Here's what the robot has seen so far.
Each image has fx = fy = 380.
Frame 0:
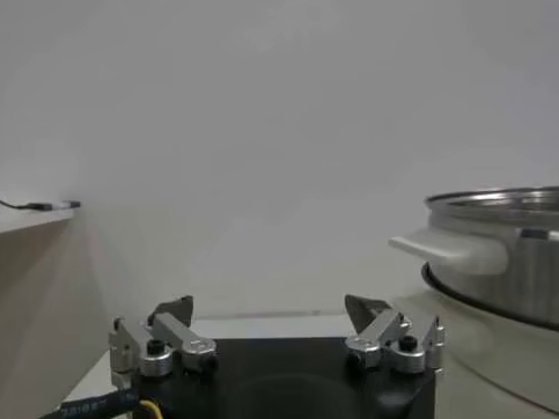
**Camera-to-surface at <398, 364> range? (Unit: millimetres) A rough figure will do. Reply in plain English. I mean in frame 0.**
The depth is 155 mm.

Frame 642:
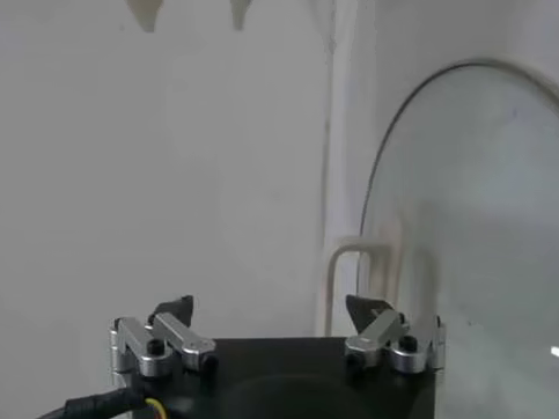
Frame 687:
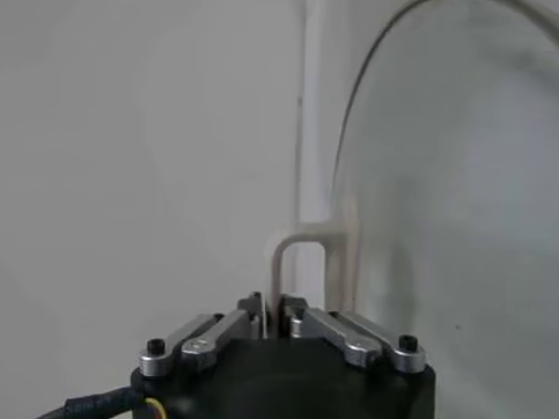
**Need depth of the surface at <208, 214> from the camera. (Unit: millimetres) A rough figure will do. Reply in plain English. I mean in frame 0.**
Depth: 655 mm.

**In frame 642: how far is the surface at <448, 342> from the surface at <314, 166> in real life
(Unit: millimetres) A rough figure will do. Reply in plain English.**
roughly 393 mm

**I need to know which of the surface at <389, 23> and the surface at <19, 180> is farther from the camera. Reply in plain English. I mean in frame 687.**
That's the surface at <19, 180>.

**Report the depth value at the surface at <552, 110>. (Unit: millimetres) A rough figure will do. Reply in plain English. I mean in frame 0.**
665 mm.

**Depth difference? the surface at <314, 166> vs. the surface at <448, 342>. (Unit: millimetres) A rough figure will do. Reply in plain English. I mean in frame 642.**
Something like 364 mm.

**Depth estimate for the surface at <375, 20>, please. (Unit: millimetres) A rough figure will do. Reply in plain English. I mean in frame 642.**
The depth is 381 mm.

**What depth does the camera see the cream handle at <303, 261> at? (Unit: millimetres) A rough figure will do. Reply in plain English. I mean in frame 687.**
Approximately 517 mm.

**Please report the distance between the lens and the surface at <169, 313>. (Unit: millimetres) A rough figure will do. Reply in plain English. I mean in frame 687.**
Maybe 558 mm.

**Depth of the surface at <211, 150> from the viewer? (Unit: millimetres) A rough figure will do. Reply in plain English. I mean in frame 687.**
Roughly 532 mm from the viewpoint.

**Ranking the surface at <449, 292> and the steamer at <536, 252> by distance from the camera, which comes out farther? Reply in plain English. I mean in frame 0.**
The surface at <449, 292> sits farther back.

